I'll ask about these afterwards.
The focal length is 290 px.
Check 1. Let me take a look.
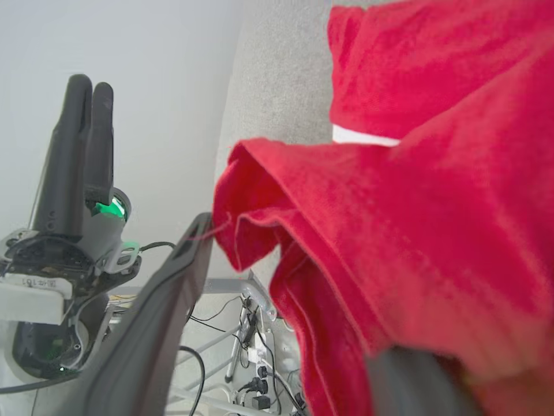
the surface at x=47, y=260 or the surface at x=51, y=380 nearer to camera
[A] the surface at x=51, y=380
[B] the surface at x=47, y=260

B

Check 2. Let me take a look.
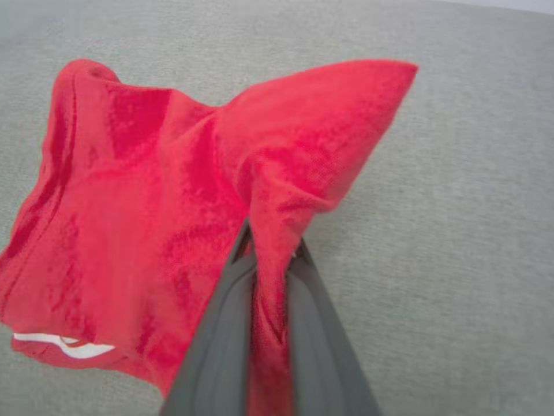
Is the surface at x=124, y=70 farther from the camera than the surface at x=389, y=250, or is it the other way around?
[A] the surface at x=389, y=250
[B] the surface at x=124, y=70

B

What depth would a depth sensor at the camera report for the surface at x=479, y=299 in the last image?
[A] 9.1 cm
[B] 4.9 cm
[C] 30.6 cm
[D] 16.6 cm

D

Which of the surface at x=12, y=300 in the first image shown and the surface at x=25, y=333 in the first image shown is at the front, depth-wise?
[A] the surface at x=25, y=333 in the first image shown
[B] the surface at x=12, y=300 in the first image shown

B

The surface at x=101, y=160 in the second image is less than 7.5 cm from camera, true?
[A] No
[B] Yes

A

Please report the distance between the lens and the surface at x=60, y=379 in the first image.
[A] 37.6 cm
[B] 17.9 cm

B

